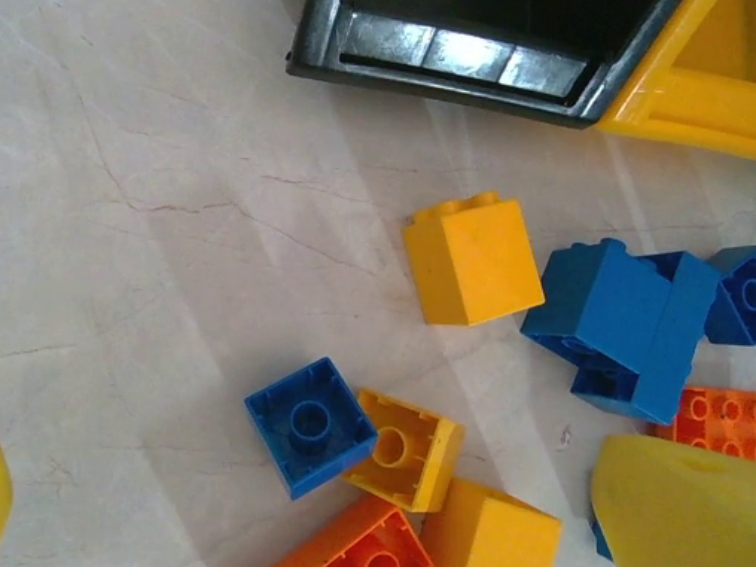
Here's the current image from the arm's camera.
**Which is horizontally closer to the right edge of the image, the blue lego at <308, 424> or the yellow lego at <475, 256>?**
the yellow lego

**With x counting up from the image's left edge, would assigning the blue lego at <308, 424>'s x to the yellow lego at <475, 256> by mistake give an x that is too large or too small?**
too small

